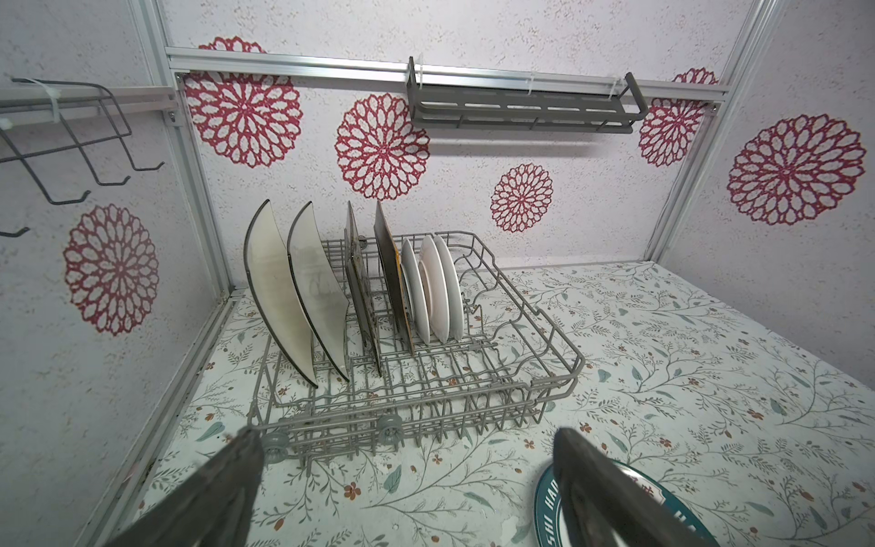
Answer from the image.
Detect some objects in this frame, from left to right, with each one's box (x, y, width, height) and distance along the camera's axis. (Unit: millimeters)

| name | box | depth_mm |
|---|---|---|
| gray metal dish rack | [248, 231, 337, 240] | 542 |
| dark plate | [374, 201, 40, 154] | 455 |
| small white plate | [401, 239, 29, 107] | 480 |
| gray metal hanging shelf | [406, 57, 243, 77] | 549 |
| small white plate | [420, 235, 30, 108] | 507 |
| small white plate | [432, 234, 32, 107] | 489 |

